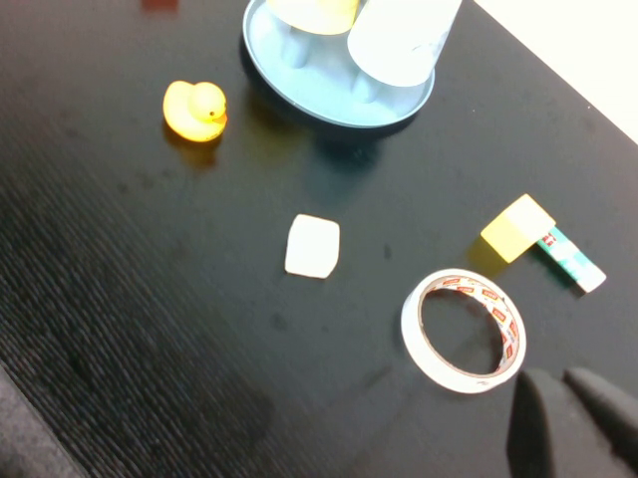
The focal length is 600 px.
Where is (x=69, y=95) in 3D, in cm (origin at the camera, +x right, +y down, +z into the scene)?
(-19.3, -12.1, 48.5)

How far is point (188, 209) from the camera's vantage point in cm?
46.4

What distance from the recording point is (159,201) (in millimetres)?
460

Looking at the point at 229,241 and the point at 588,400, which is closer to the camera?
the point at 588,400

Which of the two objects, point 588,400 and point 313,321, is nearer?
point 588,400

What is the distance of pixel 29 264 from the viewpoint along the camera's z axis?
16.06 inches

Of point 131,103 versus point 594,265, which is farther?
point 594,265

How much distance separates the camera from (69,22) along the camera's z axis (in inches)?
20.61

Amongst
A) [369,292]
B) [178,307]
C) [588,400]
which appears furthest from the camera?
[369,292]

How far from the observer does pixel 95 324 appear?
1.313 ft

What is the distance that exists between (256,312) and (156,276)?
7.6cm

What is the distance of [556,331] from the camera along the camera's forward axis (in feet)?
1.659

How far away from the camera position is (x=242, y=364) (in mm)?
414

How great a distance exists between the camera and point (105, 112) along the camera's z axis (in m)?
0.487

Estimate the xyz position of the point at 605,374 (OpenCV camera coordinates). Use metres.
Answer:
(0.241, 0.106, 0.497)

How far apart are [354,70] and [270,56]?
0.081 metres

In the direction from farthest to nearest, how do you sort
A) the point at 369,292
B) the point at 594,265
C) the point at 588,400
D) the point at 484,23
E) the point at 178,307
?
the point at 484,23 > the point at 594,265 > the point at 369,292 > the point at 178,307 > the point at 588,400

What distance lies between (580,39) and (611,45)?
34 mm

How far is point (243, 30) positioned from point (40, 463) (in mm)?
405

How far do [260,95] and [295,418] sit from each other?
0.959ft

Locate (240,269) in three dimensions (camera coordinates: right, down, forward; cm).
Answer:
(-5.3, 1.8, 45.1)

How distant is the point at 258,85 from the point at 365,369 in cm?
27.8

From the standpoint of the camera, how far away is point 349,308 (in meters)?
0.461
